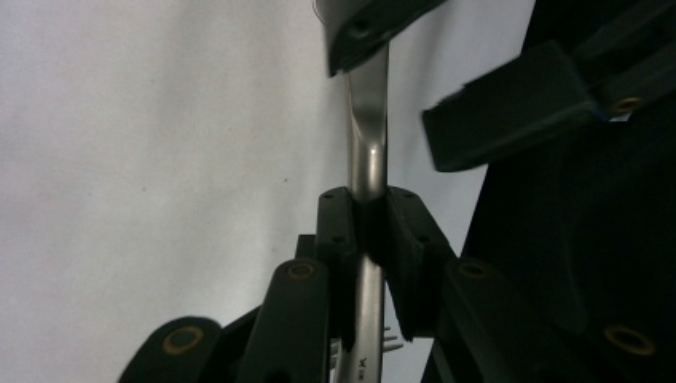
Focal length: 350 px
How much distance lies between the point at 665,152 and the shiny handle at pixel 367,152, point to point? Use cm. Roughly is fine. -> 21cm
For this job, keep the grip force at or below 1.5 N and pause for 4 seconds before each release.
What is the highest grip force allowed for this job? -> The highest grip force allowed is 1.5 N.
please estimate depth for the point at 106,176
Use cm. Roughly is fine. -> 13cm
How far is the point at 526,230 from me, looking through this camera? Use cm. Roughly is fine. -> 21cm
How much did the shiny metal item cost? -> I can't tell its price from the photo.
What depth would a depth sensor at the camera report for the shiny handle at pixel 367,152? Use cm. Roughly is fine. -> 9cm
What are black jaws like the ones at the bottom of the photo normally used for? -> Gripping and holding objects
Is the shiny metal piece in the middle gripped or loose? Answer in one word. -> Gripped
